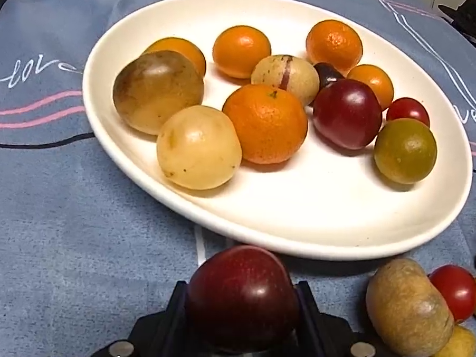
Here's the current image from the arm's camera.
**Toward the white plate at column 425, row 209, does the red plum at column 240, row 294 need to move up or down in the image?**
up

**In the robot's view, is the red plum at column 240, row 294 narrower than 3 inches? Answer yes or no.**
yes

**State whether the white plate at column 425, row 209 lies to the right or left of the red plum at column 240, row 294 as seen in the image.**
right

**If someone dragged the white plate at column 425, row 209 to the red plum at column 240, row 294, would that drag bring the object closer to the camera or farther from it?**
closer

